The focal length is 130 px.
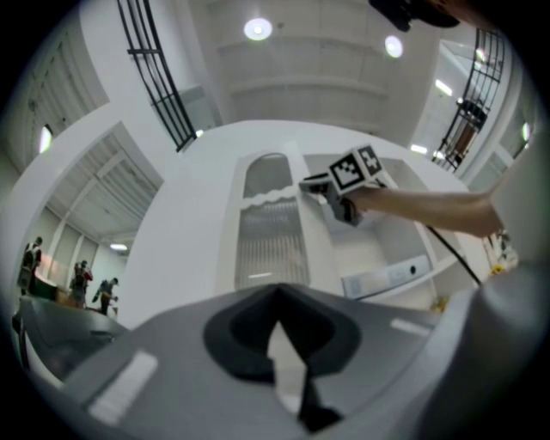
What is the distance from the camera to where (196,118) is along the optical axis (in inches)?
112.97

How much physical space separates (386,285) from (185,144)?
2.623m

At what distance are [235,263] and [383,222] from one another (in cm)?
67.2

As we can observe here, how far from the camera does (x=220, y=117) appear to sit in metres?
2.703

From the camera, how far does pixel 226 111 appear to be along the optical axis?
2.901 metres

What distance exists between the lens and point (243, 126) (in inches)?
65.69

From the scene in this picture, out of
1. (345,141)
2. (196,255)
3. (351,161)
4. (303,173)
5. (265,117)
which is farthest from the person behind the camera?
(265,117)

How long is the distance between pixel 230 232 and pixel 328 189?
0.926 ft

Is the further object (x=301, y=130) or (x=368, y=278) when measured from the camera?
(x=301, y=130)

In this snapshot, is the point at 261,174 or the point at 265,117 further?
the point at 265,117

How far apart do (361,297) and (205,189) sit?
3.477ft

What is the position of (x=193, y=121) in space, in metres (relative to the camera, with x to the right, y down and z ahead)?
(-2.505, -2.993, 2.948)

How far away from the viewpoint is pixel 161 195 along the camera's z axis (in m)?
0.965

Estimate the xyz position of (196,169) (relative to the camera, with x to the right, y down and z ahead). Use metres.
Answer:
(-0.776, -0.491, 1.089)

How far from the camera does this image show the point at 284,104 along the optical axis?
11.038 feet

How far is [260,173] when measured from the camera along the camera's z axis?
0.500 meters

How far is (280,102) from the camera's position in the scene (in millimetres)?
3316

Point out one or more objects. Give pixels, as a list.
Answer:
- door (271, 224)
